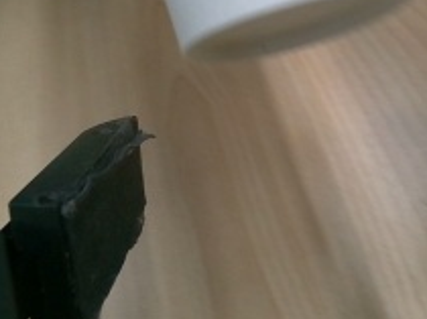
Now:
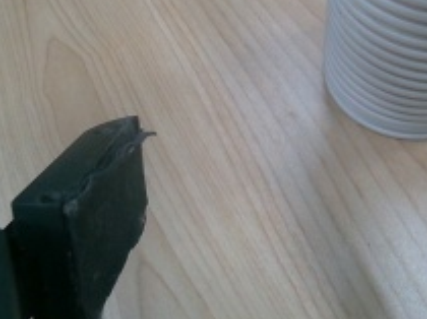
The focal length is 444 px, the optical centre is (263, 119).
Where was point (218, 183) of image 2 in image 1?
[345, 272]
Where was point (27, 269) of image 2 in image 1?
on the gripper
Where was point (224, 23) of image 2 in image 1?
[361, 87]
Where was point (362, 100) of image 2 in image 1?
out of view
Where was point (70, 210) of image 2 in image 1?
on the gripper
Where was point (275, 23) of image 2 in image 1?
[418, 95]
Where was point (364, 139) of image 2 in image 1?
out of view
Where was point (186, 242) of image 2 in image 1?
out of view
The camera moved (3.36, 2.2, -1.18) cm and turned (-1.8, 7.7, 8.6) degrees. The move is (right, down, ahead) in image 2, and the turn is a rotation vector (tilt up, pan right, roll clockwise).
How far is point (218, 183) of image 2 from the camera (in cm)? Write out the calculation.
In image 1: (345, 272)
Lens distortion: small
Corrected for the turn = (345, 272) rotated by (1.8, -7.7, -8.6) degrees = (304, 245)
Shift in x = 304 − 218 = 86 px
Pixels from centre = 304 − 263 = 41 px
Depth = (focal length × move right − pixels from centre × move ahead) ÷ shift = (444 × 3.36 − 41 × (-1.18)) ÷ 86 = (1491.84 − (-48.38)) ÷ 86 = 1540.22 ÷ 86 = 17.9 cm
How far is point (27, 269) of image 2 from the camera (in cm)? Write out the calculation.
In image 1: it moves with the camera, so can't triangulate
Estimated depth ≈ 6.6 cm
